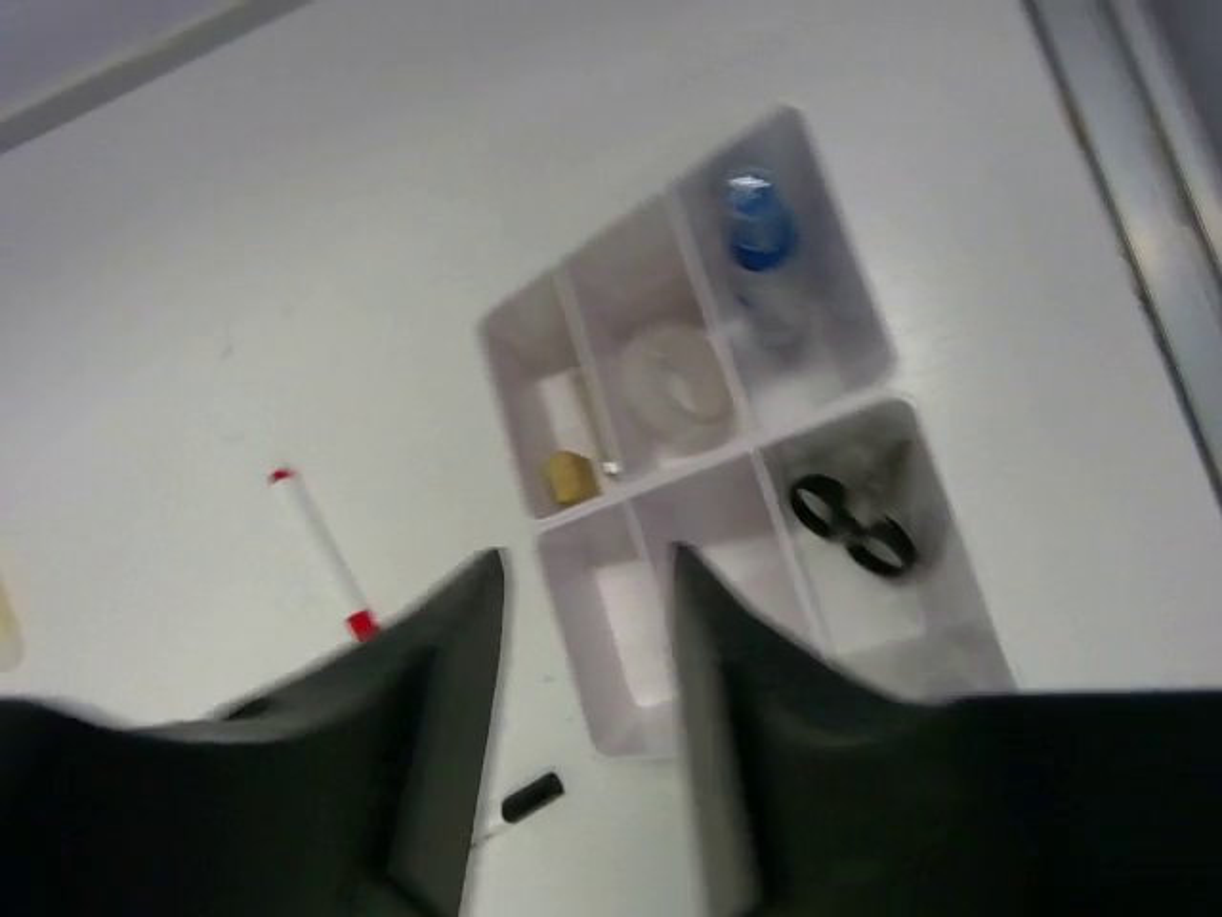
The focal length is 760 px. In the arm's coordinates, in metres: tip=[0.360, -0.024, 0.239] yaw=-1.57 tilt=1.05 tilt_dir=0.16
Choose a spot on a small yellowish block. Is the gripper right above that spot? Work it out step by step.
Small yellowish block: pixel (569, 472)
Going straight down, the gripper lands at: (727, 571)
Error right in the image ≈ -0.065 m
Error up in the image ≈ 0.045 m
Image right, in the arm's axes = (cos(yaw), sin(yaw)) = (cos(-1.57), sin(-1.57)) = (0.001, -1.000)
Image up, in the arm's axes = (-sin(yaw), cos(yaw)) = (1.000, 0.001)
Move = error right × image right + error up × image up = -0.065 × (0.001, -1.000) + 0.045 × (1.000, 0.001) = (0.045, 0.065) m
New position = tip + move = (0.360, -0.024) + (0.045, 0.065) = (0.405, 0.041) m
Length of the move = √(0.045² + 0.065²) = 0.079 m
Lined up (within 0.02 m)? 0.079 ≥ 0.02, so no
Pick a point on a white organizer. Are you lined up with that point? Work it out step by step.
White organizer: pixel (913, 635)
Going straight down, the gripper lands at: (727, 571)
Error right in the image ≈ 0.080 m
Error up in the image ≈ -0.029 m
Image right, in the arm's axes = (cos(yaw), sin(yaw)) = (cos(-1.57), sin(-1.57)) = (0.001, -1.000)
Image up, in the arm's axes = (-sin(yaw), cos(yaw)) = (1.000, 0.001)
Move = error right × image right + error up × image up = 0.080 × (0.001, -1.000) + (-0.029) × (1.000, 0.001) = (-0.029, -0.080) m
New position = tip + move = (0.360, -0.024) + (-0.029, -0.080) = (0.331, -0.104) m
Length of the move = √((-0.029)² + (-0.080)²) = 0.085 m
Lined up (within 0.02 m)? 0.085 ≥ 0.02, so no
